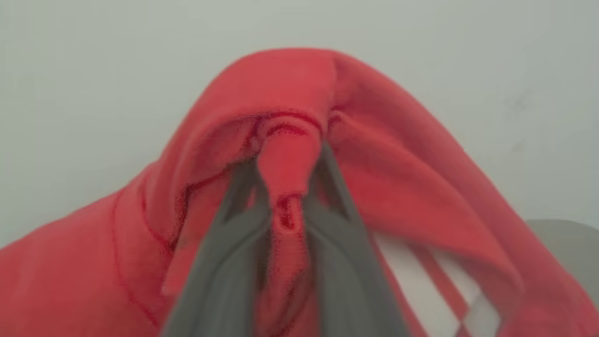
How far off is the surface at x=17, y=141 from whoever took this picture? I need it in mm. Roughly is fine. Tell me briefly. It's 466 mm away.
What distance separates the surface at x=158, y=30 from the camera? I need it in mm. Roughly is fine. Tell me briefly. I'd say 474 mm.
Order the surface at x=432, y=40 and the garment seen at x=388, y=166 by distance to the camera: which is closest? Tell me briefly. The garment seen at x=388, y=166 is in front.
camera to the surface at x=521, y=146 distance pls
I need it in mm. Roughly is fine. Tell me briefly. It's 799 mm away.
